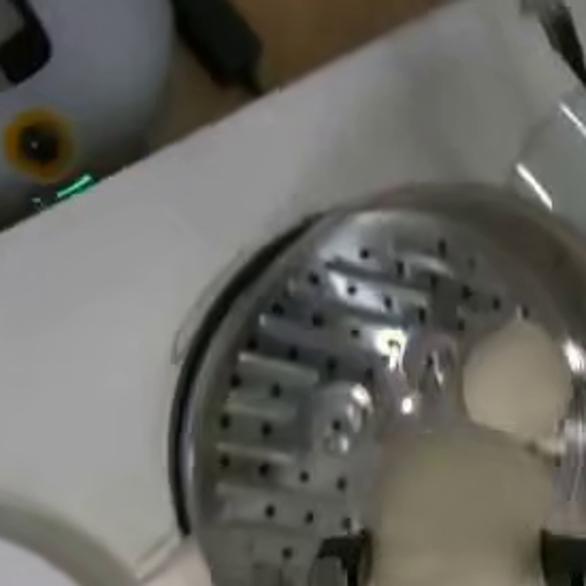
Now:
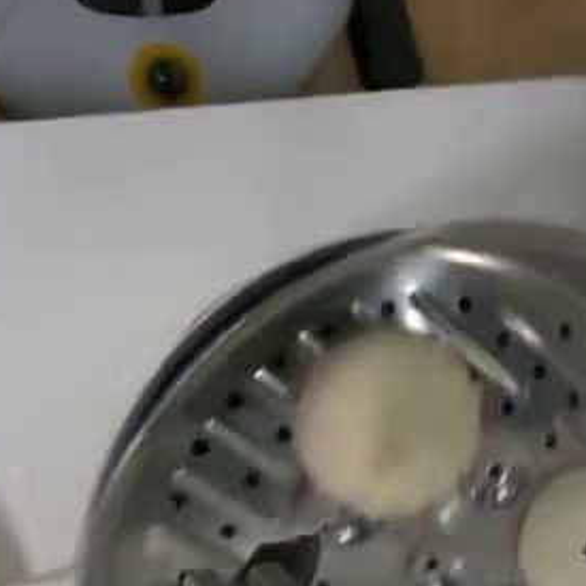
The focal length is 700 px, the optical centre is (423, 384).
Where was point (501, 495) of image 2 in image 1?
[440, 377]
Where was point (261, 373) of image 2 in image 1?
[243, 356]
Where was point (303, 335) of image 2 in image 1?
[262, 318]
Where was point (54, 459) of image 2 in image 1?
[112, 481]
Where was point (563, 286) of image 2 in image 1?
[427, 216]
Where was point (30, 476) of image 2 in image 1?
[101, 499]
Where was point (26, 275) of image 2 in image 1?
[36, 355]
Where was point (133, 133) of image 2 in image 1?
[68, 218]
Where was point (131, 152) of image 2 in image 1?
[72, 233]
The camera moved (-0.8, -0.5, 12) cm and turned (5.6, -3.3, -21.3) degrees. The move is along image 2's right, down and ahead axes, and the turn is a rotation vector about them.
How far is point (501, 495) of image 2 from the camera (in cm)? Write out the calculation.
Same point in image 1: (440, 377)
Lens distortion: small
Corrected for the turn = (440, 377) rotated by (-5.6, 3.3, 21.3) degrees = (468, 458)
Parallax in y = 458 - 495 = -37 px
Pixels from centre = 458 - 384 = 74 px
Depth = (focal length * move down - pixels from centre * move ahead) / parallax = (700 * (-0.5) - 74 * 12) / (-37) = (-350 - 888) / (-37) = -1238 / (-37) = 33.5 cm
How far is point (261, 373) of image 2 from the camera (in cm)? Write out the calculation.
Same point in image 1: (243, 356)
Lens distortion: small
Corrected for the turn = (243, 356) rotated by (-5.6, 3.3, 21.3) degrees = (295, 368)
Parallax in x = 295 - 261 = 34 px
Pixels from centre = 295 - 423 = -128 px
Depth = (focal length * move right - pixels from centre * move ahead) / parallax = (700 * (-0.8) - (-128) * 12) / 34 = (-560 - (-1536)) / 34 = 976 / 34 = 28.7 cm
